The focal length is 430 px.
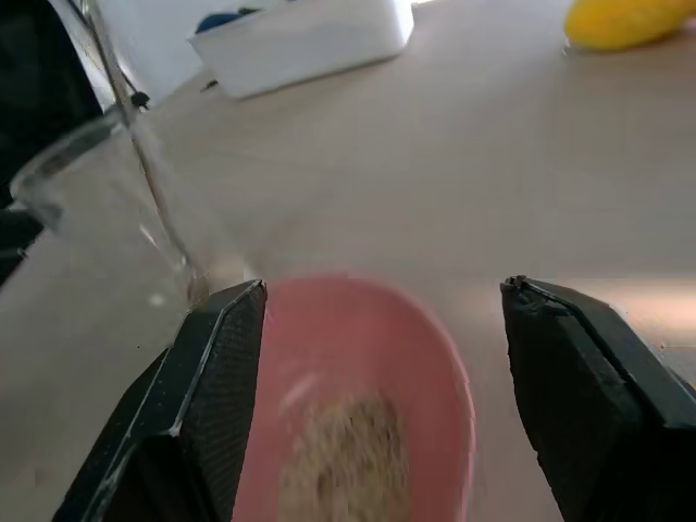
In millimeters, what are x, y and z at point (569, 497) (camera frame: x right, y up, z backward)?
(37, -38, -69)

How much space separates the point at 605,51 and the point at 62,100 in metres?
1.17

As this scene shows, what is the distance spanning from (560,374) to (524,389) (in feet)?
0.06

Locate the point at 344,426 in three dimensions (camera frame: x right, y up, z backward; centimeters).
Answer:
(0.0, -6.2, -16.1)

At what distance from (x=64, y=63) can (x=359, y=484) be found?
1.21 m

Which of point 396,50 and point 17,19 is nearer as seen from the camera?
point 396,50

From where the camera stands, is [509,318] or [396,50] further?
[396,50]

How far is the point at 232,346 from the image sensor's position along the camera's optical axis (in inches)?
2.95

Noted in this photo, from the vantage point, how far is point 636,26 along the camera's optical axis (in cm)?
25.9

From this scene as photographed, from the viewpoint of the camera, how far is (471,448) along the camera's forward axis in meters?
0.12

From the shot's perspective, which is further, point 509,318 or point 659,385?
point 509,318

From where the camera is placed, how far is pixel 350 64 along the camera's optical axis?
457 millimetres

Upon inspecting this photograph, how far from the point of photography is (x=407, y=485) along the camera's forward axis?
0.14 meters

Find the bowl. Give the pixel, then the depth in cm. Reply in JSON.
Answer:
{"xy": [360, 382], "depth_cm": 16.8}

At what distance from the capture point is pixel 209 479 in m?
0.06

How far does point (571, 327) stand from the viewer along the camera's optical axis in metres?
0.07

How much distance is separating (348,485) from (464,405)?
53mm

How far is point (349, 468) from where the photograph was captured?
0.15 m
